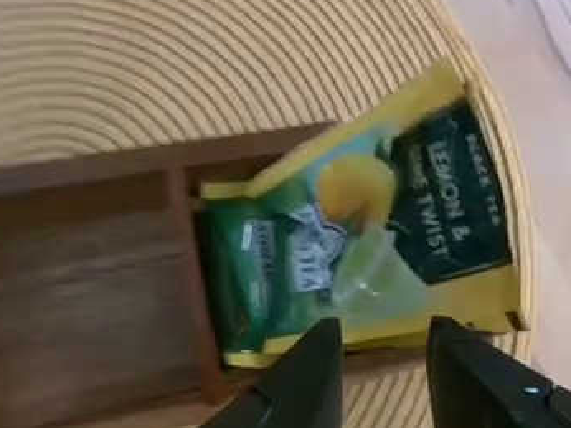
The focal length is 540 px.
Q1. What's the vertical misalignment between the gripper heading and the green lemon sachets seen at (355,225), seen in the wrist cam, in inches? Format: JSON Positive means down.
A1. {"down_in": -0.3}

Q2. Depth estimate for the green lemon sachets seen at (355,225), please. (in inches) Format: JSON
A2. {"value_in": 6.5}

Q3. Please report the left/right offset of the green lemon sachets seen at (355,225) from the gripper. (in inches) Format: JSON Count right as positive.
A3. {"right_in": -0.3}

